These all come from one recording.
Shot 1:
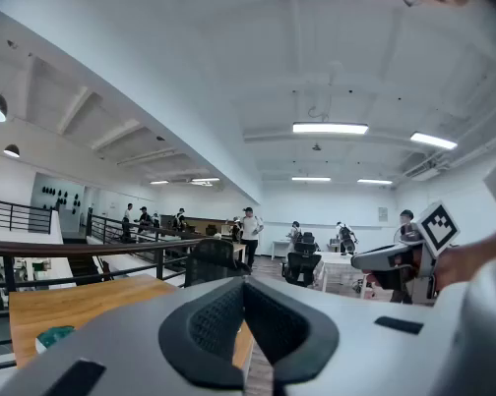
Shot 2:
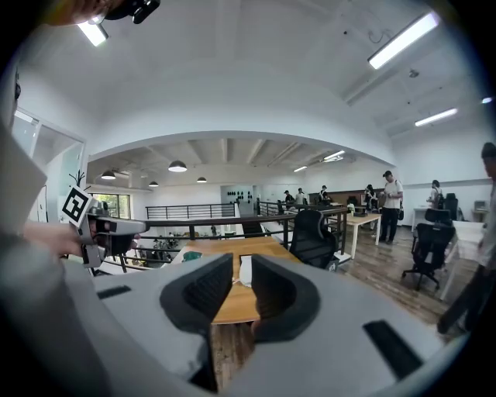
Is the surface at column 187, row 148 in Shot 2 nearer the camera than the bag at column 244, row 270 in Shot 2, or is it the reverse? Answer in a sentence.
The bag at column 244, row 270 in Shot 2 is closer to the camera.
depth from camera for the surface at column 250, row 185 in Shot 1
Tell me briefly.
459 cm, roughly.
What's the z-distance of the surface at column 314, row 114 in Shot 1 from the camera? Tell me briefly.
284 cm, roughly.
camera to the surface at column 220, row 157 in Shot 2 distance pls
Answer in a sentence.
That's 598 cm.
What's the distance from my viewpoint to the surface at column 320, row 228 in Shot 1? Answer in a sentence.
It's roughly 549 cm from the lens.
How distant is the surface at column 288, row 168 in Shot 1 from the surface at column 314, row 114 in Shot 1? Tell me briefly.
Looks like 264 cm.
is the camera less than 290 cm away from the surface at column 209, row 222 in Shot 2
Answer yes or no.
yes
